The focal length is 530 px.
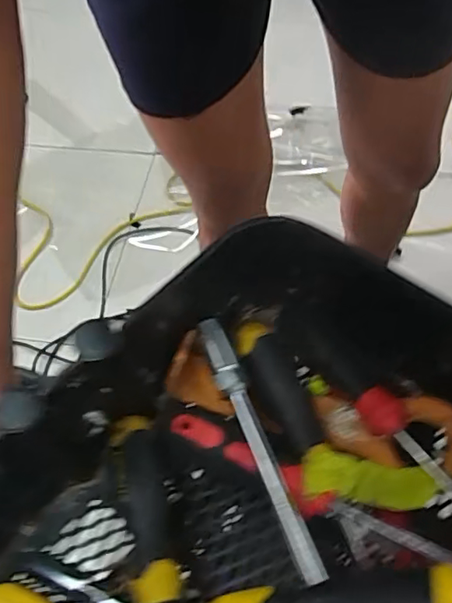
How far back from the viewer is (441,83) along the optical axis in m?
0.630

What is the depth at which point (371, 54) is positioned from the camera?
59.9 centimetres

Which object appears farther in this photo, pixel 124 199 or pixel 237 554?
pixel 124 199

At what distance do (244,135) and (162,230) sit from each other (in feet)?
2.532

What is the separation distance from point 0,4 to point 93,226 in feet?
3.369

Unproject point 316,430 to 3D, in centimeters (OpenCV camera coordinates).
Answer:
(5.2, 7.5, 29.5)

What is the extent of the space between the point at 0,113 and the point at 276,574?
318 millimetres

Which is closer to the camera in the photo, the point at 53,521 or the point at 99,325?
the point at 99,325

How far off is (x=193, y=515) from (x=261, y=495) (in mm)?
43

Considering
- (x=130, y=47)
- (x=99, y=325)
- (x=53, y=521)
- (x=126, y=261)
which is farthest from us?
(x=126, y=261)

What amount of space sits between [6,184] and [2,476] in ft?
0.633

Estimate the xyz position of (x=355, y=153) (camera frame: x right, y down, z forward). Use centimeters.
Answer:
(15.8, -17.1, 68.2)

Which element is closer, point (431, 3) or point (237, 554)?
point (237, 554)

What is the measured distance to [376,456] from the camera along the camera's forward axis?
0.950ft

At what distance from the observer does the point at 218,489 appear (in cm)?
30.6

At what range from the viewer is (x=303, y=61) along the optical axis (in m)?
1.480

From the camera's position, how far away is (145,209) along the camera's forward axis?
142.3 centimetres

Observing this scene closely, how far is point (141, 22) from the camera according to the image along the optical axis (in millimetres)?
541

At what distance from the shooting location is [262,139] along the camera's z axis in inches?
27.00

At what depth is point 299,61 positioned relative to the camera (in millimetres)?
1479

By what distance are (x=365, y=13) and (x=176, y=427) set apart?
1.590 ft

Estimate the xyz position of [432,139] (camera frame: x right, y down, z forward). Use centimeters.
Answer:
(24.9, -18.6, 67.3)

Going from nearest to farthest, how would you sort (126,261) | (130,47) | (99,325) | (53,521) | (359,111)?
(99,325), (53,521), (130,47), (359,111), (126,261)
